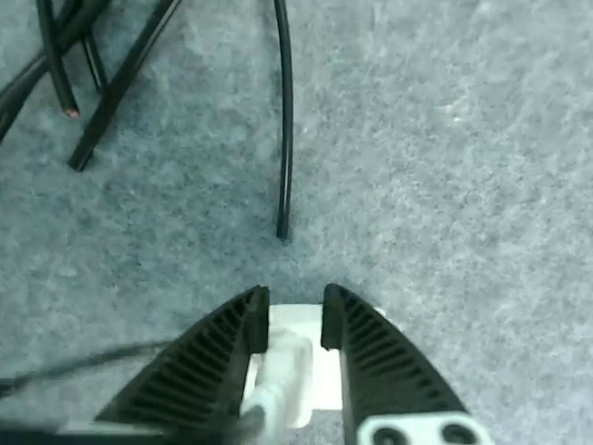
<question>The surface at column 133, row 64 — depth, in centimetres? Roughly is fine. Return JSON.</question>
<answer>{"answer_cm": 14}</answer>
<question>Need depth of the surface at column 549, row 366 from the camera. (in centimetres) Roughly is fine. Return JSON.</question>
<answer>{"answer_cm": 15}</answer>
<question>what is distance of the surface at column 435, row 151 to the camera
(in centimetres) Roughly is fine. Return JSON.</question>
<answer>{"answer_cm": 14}</answer>
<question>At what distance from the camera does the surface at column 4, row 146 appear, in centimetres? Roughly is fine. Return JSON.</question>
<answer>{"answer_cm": 14}</answer>
